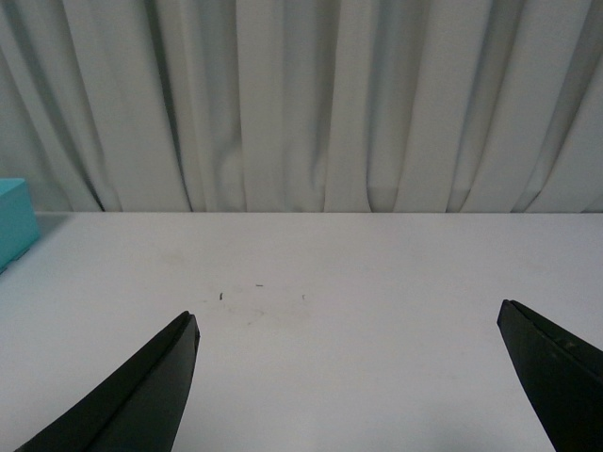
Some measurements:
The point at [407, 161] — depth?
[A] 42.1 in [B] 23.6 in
[B] 23.6 in

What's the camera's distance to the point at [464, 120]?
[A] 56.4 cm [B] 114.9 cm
[A] 56.4 cm

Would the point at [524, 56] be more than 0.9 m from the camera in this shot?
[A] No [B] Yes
[A] No

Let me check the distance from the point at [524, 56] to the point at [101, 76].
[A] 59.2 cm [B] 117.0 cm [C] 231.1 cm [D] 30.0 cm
[A] 59.2 cm

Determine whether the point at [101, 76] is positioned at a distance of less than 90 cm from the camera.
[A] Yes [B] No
[A] Yes

